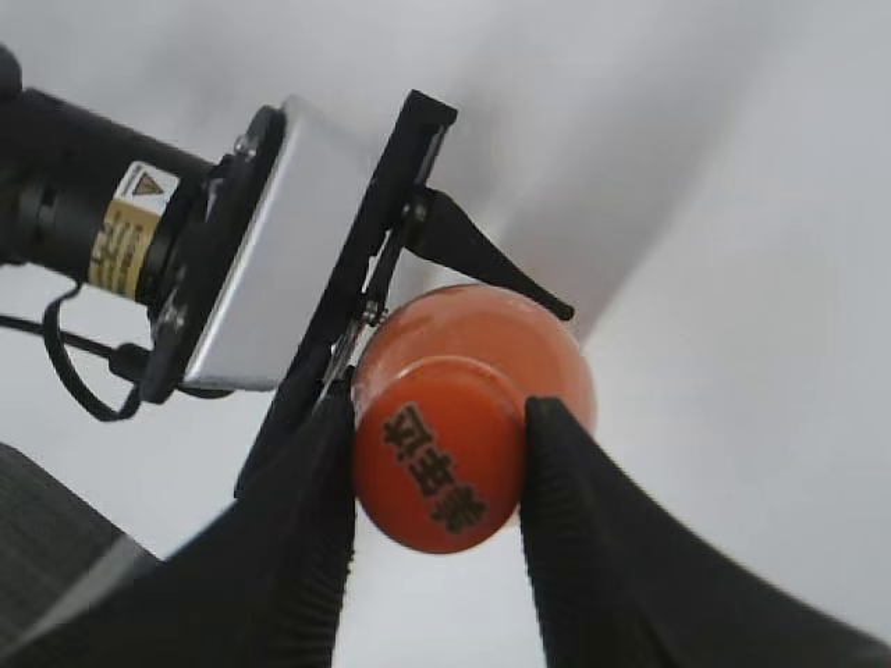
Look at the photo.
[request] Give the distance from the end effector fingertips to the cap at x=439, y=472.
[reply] About 1.5 centimeters.
